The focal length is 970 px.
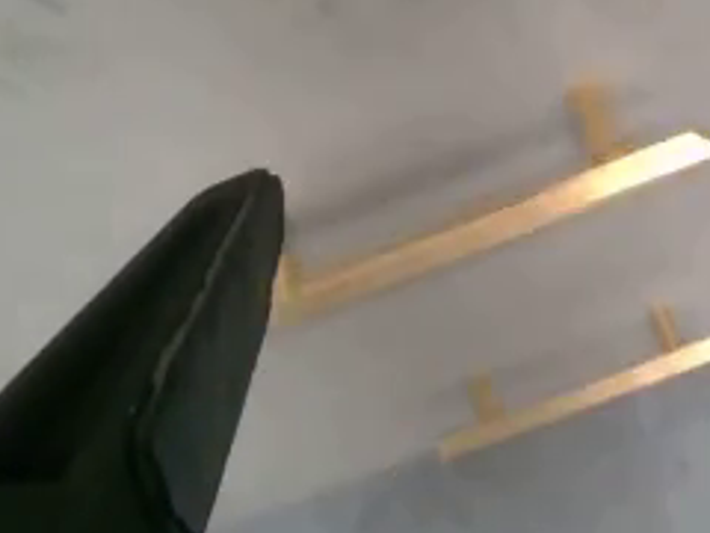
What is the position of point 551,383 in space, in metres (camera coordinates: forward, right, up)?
(0.529, 0.109, -0.065)

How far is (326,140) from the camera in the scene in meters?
0.281

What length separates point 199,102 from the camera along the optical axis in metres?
0.253

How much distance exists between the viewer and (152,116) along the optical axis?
0.255 meters

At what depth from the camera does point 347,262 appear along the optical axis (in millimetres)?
344

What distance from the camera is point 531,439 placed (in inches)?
28.36

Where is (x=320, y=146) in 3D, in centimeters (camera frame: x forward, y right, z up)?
(28.3, -0.8, 3.4)

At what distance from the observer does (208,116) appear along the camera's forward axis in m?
0.259

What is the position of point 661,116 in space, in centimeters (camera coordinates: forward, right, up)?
(31.3, 10.3, 5.0)

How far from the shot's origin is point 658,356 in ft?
1.715

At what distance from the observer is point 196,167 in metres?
0.277

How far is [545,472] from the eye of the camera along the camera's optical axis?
70.8 cm
